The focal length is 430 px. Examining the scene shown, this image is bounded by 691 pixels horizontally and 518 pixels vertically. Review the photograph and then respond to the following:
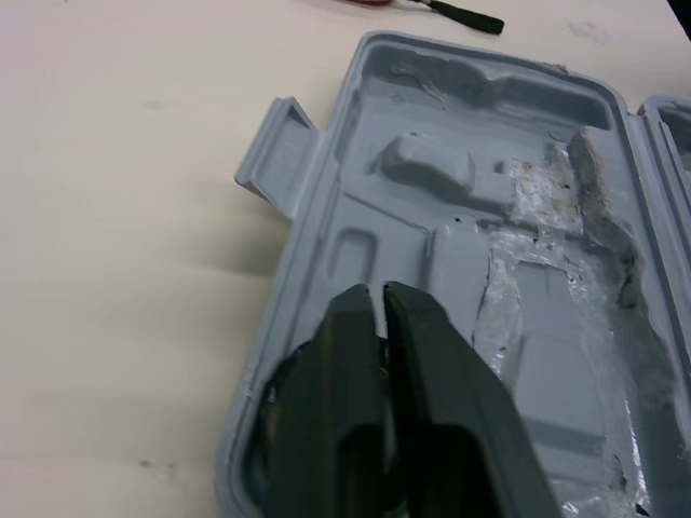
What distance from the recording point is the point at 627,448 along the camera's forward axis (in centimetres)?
11.5

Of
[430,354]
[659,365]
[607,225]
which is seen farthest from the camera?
[607,225]

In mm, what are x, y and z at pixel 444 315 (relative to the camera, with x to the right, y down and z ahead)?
(19, 10, 81)

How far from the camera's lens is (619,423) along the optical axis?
4.65 inches

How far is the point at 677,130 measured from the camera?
188 mm

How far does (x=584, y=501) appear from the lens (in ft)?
0.350

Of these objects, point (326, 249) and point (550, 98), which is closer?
point (326, 249)

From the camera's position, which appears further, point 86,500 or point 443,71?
point 443,71

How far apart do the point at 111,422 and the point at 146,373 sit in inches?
0.56

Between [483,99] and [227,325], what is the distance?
15.0 cm

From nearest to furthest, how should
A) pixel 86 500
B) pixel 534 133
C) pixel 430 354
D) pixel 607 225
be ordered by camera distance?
pixel 430 354 → pixel 86 500 → pixel 607 225 → pixel 534 133

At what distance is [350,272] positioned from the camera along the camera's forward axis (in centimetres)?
13.2

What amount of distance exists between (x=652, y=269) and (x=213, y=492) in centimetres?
15.1

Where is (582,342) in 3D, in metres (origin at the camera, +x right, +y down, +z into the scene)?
(0.075, 0.025, 0.131)

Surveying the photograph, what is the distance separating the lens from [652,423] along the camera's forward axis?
11.6cm

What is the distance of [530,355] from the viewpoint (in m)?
0.127

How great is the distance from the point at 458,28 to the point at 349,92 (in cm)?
12.4

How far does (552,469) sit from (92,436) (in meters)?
0.120

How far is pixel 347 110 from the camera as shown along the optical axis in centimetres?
16.2

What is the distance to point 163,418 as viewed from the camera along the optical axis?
112mm

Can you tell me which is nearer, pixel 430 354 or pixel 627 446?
pixel 430 354

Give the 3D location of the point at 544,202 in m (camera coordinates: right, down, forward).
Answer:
(0.077, -0.023, 0.162)

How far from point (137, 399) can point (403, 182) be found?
110mm
